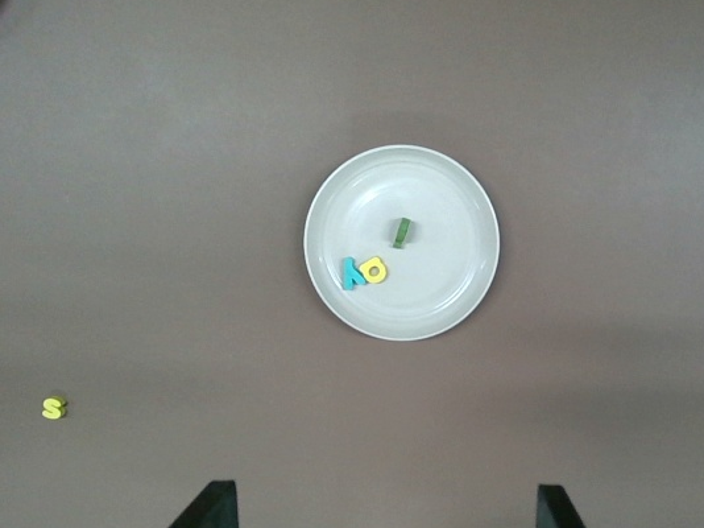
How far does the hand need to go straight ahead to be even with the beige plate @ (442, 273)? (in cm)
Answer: The beige plate @ (442, 273) is 39.1cm ahead.
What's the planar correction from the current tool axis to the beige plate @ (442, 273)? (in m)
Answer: Move 0.033m to the right and 0.053m up.
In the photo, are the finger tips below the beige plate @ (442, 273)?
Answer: Yes.
